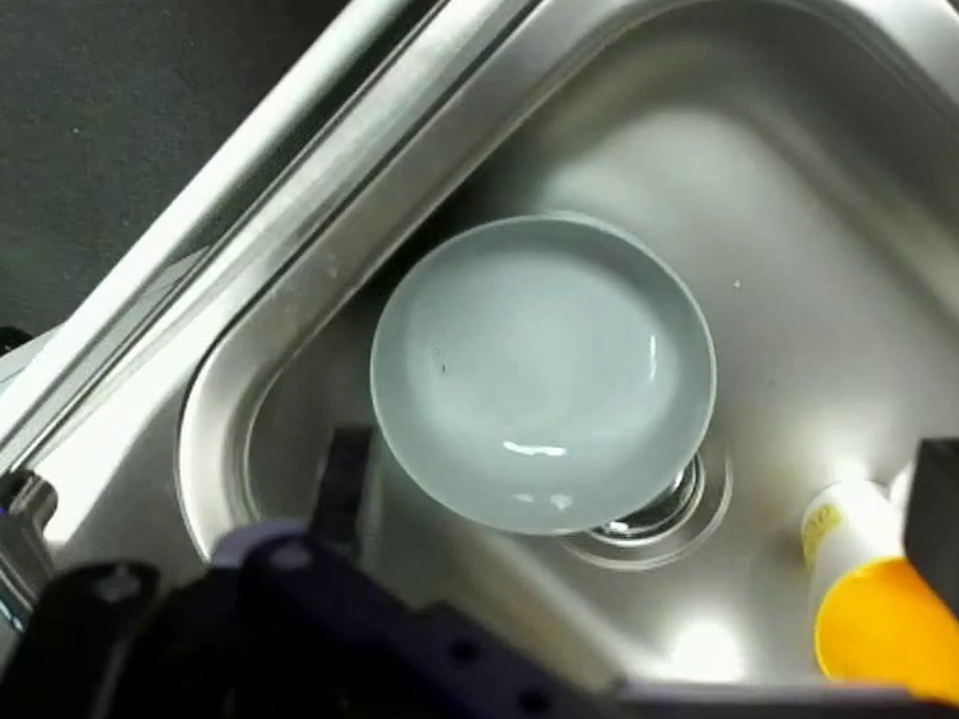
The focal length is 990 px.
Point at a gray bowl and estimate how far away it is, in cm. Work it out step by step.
Pixel: (540, 374)
Endpoints: (370, 375), (715, 375)
Apparent size = 715 − 370 = 345 px
True size ≈ 18.1 cm
Distance = focal length × true size / apparent size = 990 × 18.1 / 345 = 51.9 cm
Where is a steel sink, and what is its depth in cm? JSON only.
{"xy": [823, 239], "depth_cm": 53.5}
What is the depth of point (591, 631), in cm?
63.0
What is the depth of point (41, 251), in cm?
136.5
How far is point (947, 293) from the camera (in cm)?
53.2
